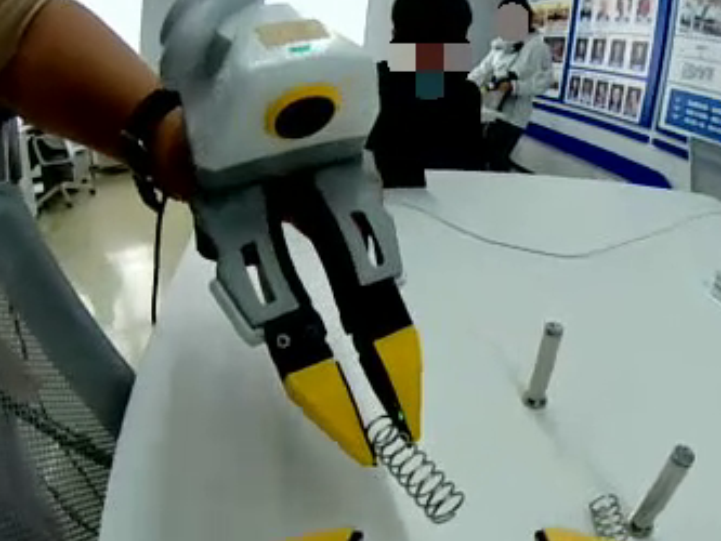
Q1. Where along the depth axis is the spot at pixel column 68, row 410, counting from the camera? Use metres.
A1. 0.24 m

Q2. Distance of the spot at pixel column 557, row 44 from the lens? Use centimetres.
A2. 339 cm

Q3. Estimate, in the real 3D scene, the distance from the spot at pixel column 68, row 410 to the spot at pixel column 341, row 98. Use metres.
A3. 0.25 m

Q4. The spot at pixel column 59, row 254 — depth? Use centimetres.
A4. 243 cm

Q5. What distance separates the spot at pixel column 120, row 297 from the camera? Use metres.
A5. 1.95 m

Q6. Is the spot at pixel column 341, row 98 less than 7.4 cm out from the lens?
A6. No

